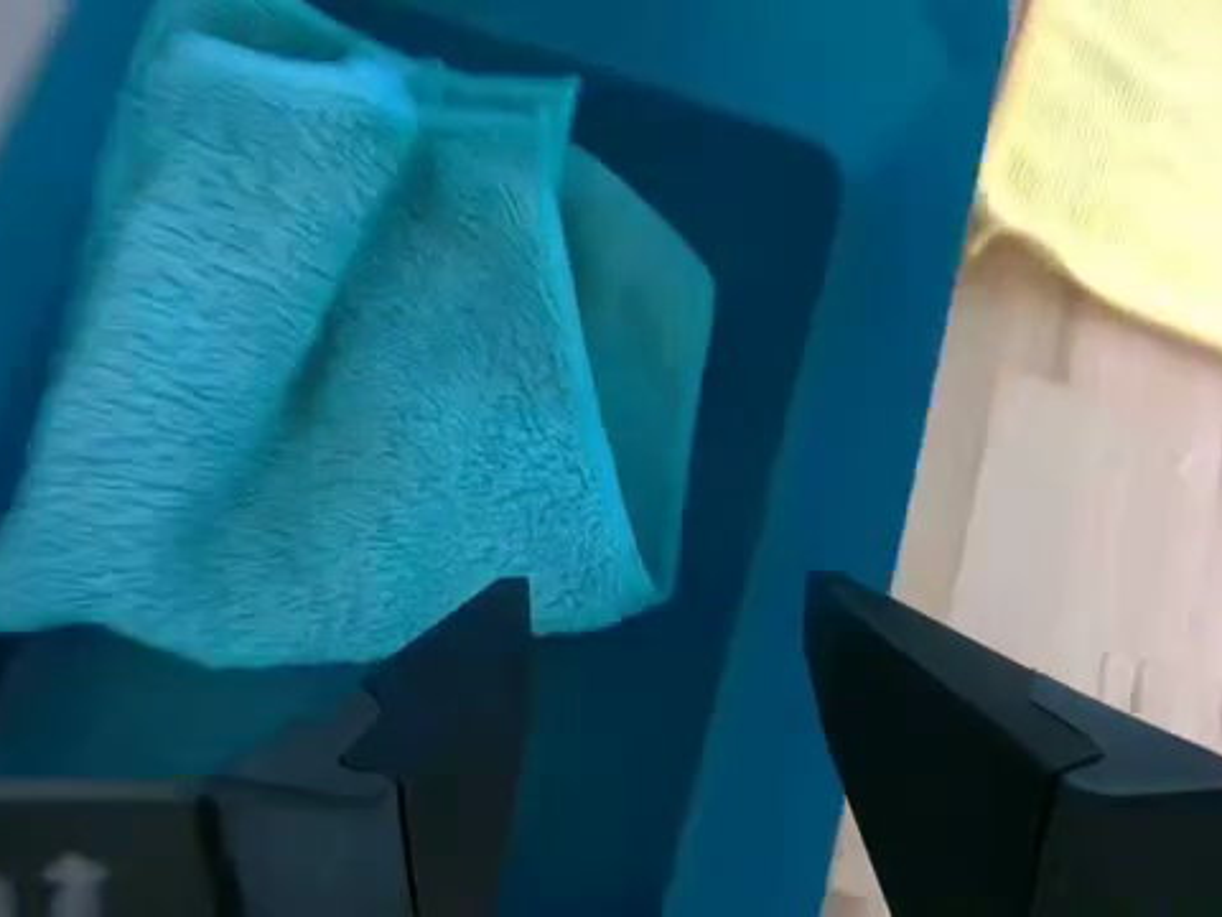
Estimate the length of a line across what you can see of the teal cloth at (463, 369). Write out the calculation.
Actual size: about 14.4 cm
Edges: (74, 304), (696, 408)
Size in pixels = sqrt((696 - 74)^2 + (408 - 304)^2) = 631 px
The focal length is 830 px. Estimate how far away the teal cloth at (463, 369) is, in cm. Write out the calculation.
Distance from the camera = focal length * actual size / size in pixels = 830 * 14.4 / 631 = 18.9 cm
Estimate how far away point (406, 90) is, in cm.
18.1
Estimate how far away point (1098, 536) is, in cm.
22.6
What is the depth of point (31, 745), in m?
0.190
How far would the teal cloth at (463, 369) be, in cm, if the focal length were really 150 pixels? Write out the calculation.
Distance from the camera = focal length * actual size / size in pixels = 150 * 14.4 / 631 = 3.4 cm
